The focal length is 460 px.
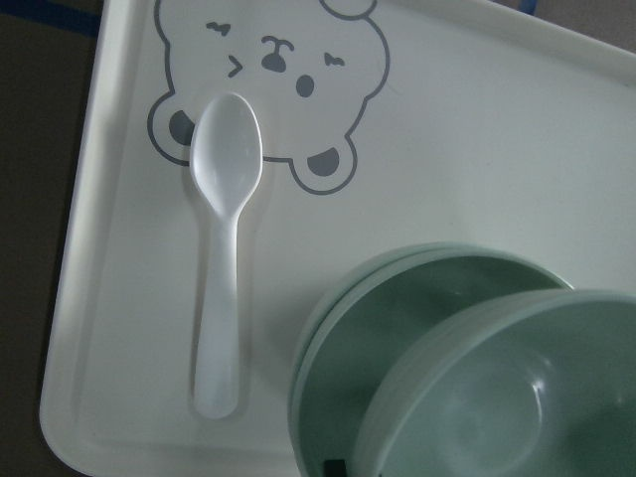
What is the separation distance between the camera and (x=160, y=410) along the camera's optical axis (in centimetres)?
23.5

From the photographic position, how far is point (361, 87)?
0.762ft

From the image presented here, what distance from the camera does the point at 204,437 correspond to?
242 mm

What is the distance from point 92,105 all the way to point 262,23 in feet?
0.282

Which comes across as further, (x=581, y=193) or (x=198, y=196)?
(x=581, y=193)

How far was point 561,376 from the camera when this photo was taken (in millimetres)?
190

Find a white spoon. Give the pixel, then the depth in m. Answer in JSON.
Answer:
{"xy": [224, 229], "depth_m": 0.221}

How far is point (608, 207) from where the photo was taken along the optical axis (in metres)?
0.274

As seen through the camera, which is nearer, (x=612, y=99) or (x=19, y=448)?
(x=19, y=448)

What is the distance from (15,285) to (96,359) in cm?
5.0

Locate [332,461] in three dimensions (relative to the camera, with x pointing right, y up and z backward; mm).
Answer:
(5, -80, -167)

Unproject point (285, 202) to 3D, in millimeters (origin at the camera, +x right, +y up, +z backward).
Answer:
(-17, 20, -233)

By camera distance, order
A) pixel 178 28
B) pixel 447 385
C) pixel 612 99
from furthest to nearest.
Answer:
pixel 612 99 → pixel 178 28 → pixel 447 385

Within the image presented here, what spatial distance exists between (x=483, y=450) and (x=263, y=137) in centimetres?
17.1

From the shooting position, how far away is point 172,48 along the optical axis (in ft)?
0.693

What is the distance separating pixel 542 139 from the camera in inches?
10.17

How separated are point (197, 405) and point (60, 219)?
0.113 m

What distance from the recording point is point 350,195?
23.9 cm
